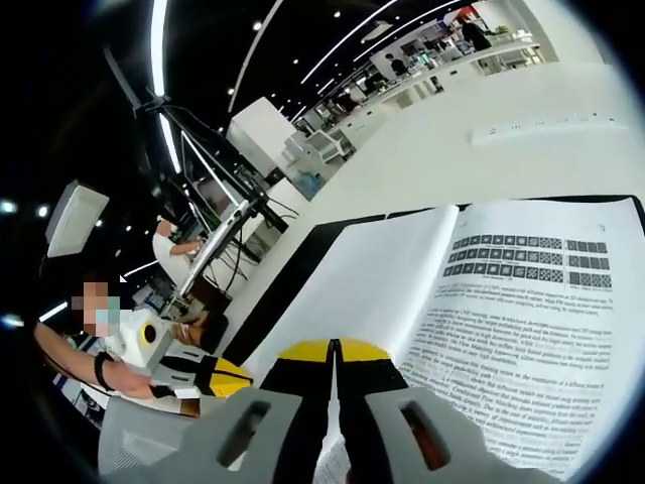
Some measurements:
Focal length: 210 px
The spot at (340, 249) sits 28.0 centimeters from the camera.
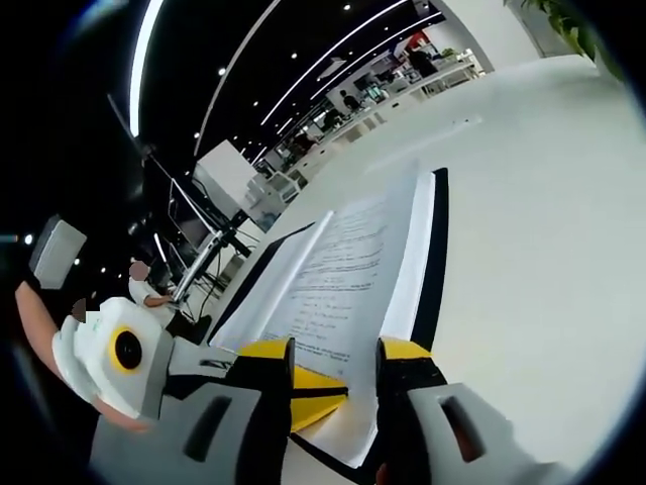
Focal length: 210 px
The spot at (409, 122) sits 55.5 centimeters from the camera.
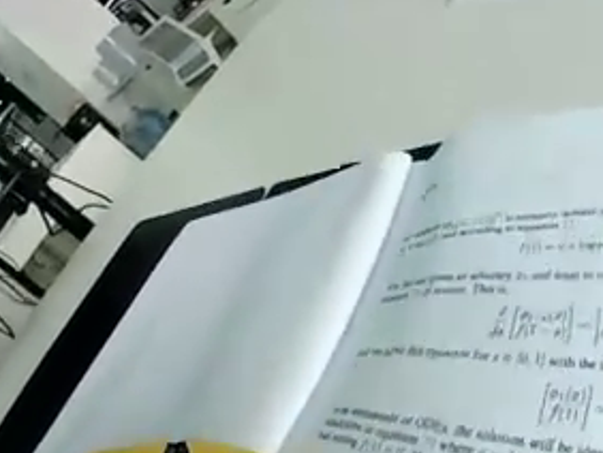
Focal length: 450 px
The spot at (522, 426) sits 7.7 centimeters from the camera.
